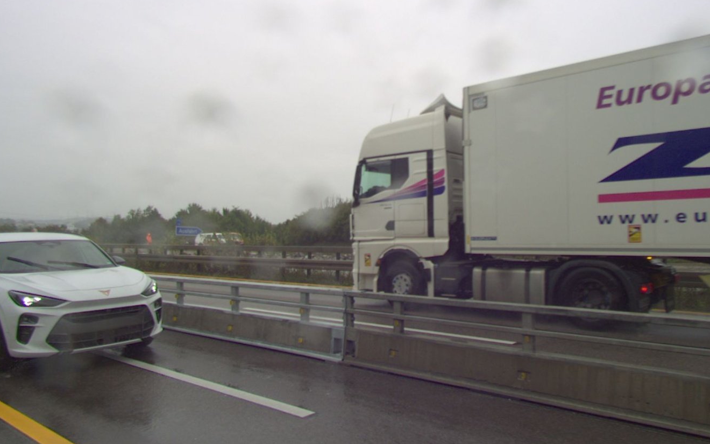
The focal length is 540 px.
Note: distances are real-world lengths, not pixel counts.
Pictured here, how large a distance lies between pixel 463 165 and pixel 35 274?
6.71 m

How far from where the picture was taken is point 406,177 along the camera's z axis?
10.3 m

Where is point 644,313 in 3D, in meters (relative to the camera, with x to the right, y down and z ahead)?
(2.25, 0.69, 4.10)

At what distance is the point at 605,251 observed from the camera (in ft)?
25.5

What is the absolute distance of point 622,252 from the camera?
768 cm

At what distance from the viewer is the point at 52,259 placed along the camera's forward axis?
809 cm

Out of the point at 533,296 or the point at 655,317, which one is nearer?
the point at 655,317

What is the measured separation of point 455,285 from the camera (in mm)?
9442

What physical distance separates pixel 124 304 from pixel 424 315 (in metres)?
5.09

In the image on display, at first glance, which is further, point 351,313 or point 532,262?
point 351,313

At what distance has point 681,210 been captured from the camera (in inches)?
286

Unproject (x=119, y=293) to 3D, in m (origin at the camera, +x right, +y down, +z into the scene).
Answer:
(-3.29, 0.98, 7.61)

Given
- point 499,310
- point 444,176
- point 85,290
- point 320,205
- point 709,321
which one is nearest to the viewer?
point 709,321

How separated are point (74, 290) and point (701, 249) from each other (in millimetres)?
8211

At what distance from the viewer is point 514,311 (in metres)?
8.63

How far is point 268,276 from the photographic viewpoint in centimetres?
1862

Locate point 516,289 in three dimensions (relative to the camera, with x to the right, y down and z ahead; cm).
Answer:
(269, 108, 883)

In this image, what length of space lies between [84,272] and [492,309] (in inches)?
248

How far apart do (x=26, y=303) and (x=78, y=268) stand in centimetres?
149

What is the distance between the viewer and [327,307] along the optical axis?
11334mm

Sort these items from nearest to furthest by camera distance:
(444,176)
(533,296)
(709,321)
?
(709,321)
(533,296)
(444,176)

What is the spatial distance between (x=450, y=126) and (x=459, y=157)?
0.61m

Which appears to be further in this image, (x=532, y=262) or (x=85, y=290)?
(x=532, y=262)
